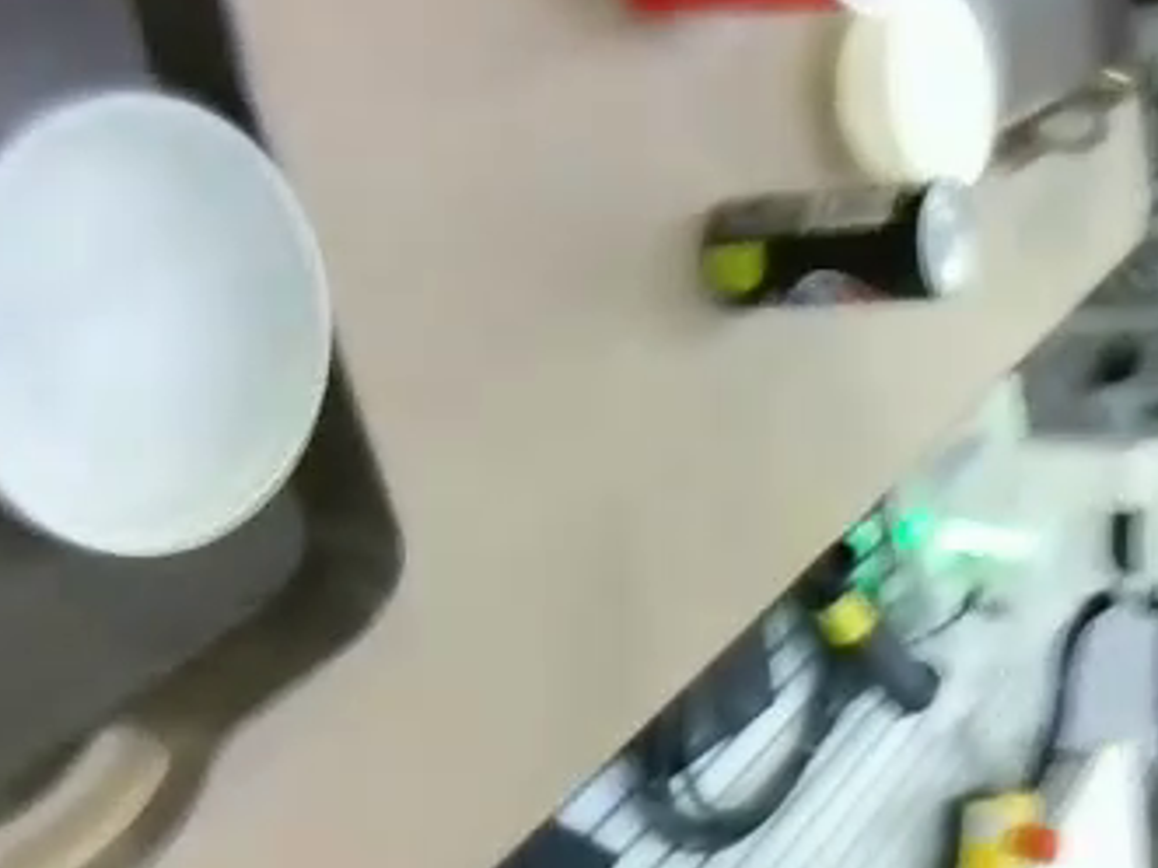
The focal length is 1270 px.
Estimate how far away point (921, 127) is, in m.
0.576
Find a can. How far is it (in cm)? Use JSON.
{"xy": [855, 243], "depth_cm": 48.8}
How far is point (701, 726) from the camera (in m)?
0.773
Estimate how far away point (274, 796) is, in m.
0.384
